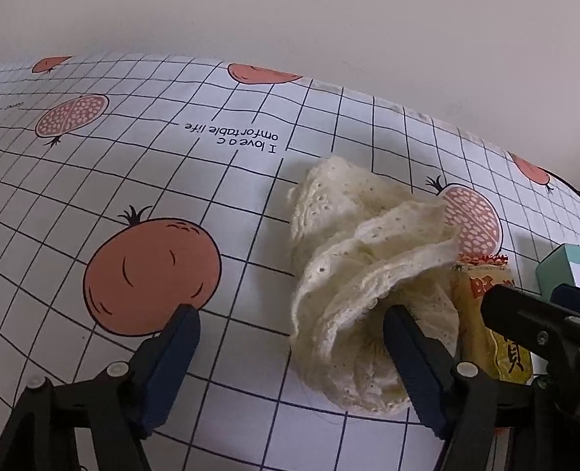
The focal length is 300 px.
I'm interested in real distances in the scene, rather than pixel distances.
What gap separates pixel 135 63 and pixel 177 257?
234 mm

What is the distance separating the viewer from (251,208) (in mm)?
161

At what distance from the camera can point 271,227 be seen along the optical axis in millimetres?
156

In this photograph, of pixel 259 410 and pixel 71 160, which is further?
pixel 71 160

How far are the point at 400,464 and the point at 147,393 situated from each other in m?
0.106

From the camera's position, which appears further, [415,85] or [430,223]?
[415,85]

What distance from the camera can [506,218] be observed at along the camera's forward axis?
0.623 feet

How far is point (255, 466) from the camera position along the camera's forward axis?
9.2 cm

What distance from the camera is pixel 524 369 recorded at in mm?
98

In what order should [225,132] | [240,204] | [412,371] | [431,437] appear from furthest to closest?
[225,132], [240,204], [431,437], [412,371]

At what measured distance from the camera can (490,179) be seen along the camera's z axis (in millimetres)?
214

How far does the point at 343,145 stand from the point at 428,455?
0.192m

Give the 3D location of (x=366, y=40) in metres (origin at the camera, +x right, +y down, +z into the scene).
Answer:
(0.075, -0.188, 0.245)

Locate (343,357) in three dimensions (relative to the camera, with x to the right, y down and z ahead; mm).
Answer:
(19, 44, 102)

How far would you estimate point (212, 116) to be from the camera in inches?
8.00

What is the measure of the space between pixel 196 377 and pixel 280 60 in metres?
0.291

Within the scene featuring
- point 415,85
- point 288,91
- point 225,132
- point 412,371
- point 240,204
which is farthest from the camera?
point 415,85

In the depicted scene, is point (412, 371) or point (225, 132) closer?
point (412, 371)

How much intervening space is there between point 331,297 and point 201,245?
0.072 m

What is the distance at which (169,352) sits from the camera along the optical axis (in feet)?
0.266

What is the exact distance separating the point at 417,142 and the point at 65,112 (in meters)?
0.298

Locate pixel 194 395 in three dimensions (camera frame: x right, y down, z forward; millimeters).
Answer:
(-38, 64, 105)

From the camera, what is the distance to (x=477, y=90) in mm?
248
